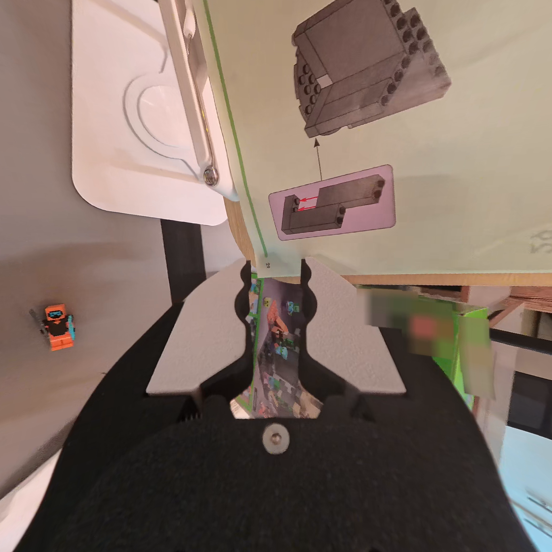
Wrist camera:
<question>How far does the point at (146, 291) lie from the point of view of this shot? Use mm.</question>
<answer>Approximately 278 millimetres.</answer>
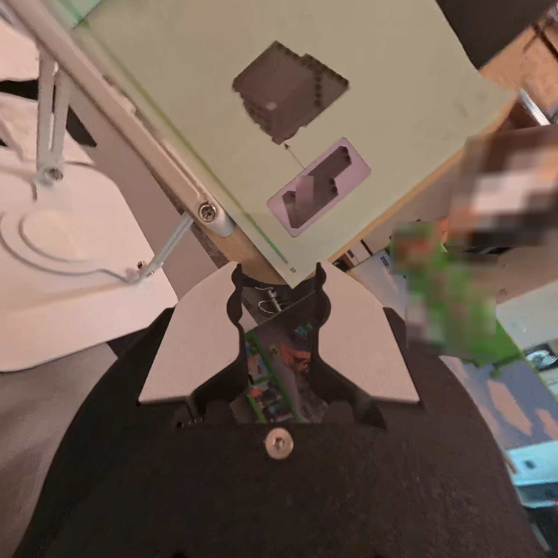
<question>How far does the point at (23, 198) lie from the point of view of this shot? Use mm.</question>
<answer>Approximately 226 millimetres.</answer>
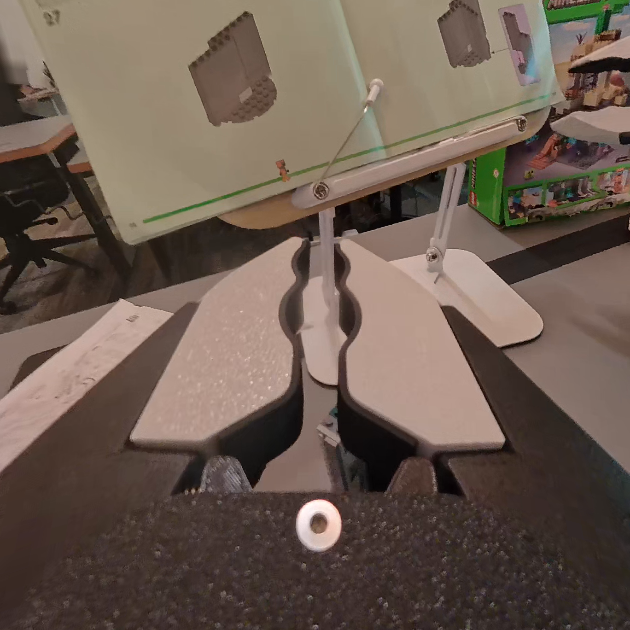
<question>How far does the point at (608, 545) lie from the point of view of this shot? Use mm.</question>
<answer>Approximately 55 millimetres.</answer>
